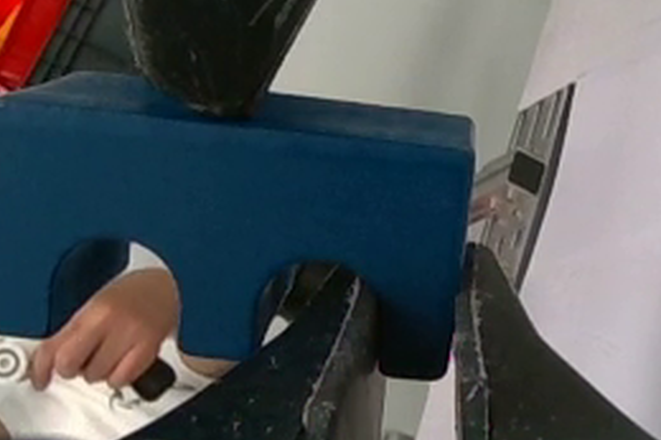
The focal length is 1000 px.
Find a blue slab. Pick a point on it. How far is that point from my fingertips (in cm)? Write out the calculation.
Where the fingertips would meet: at (426, 263), depth ≈ 14.9 cm
Blue slab: at (102, 164), depth ≈ 12.0 cm
Forward = object depth - fingertip depth = 12.0 - 14.9 = -2.9 cm
Right of the fingertips ≈ -3.8 cm
Down from the fingertips ≈ -1.5 cm
Straight-line distance = √(forward² + right² + down²) = √((-2.9)² + (-3.8)² + (-1.5)²) = 5.0 cm
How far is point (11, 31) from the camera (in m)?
2.263
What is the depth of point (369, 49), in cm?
275.7
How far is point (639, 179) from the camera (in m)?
0.712
